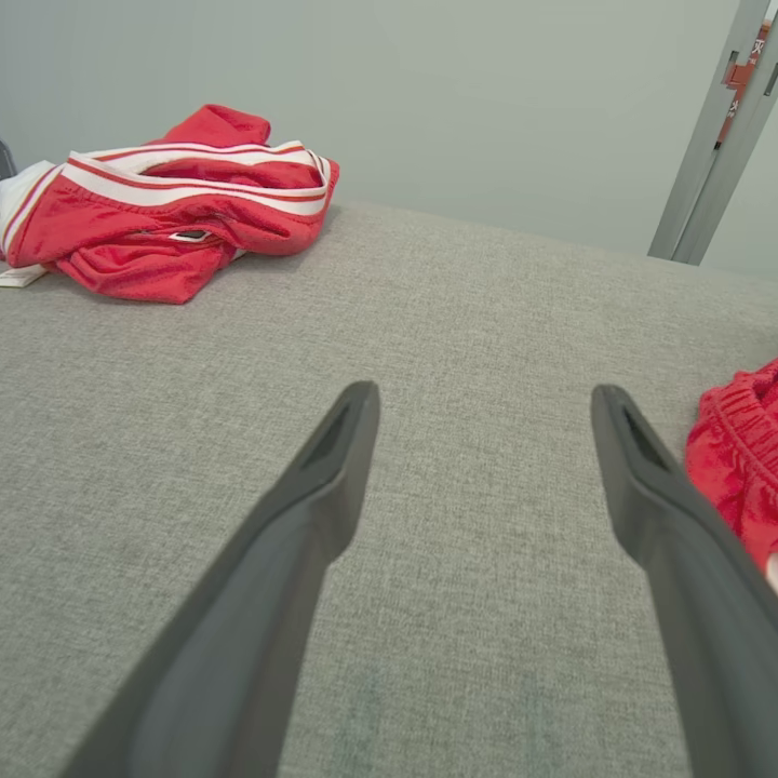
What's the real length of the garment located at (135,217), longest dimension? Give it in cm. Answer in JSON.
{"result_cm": 19.5}
